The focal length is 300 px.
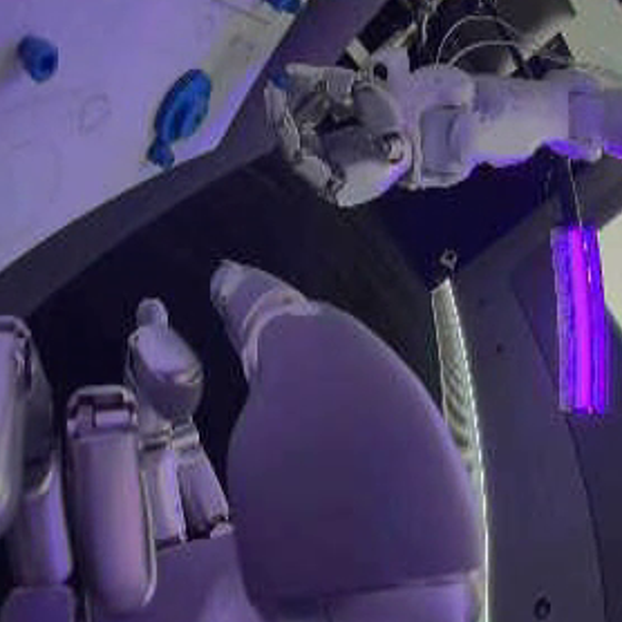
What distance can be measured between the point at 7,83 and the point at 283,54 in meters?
0.37

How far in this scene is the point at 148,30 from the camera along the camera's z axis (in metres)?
0.14

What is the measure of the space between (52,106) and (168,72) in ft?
0.33

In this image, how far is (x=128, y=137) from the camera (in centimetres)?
19.5

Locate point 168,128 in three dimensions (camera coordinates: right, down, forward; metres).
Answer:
(-0.114, -0.130, 0.223)

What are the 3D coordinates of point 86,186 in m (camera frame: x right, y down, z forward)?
(-0.167, -0.084, 0.182)

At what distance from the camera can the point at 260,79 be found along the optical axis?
0.37 meters

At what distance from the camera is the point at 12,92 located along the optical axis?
7.9 centimetres

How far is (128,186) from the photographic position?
0.24 metres

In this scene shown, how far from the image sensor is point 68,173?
154 millimetres

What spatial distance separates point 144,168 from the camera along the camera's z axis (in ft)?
0.83

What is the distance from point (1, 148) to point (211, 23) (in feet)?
0.54

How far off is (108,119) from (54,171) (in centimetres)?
4.6

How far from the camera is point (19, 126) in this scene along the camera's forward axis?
0.308 feet

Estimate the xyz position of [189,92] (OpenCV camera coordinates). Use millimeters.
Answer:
(-91, -148, 213)

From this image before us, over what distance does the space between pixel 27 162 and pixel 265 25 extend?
0.788ft

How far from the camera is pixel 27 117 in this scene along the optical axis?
97 mm

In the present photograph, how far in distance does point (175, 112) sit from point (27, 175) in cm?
13.1
